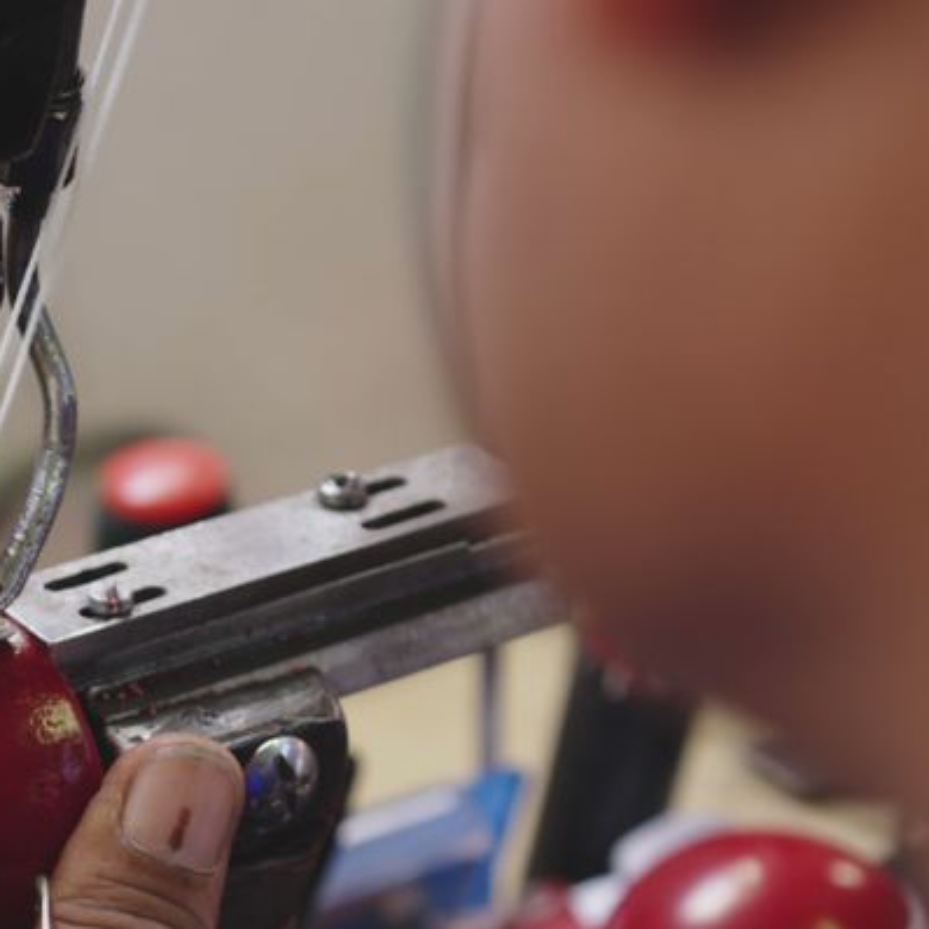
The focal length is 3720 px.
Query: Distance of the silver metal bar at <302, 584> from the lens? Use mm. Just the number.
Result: 702
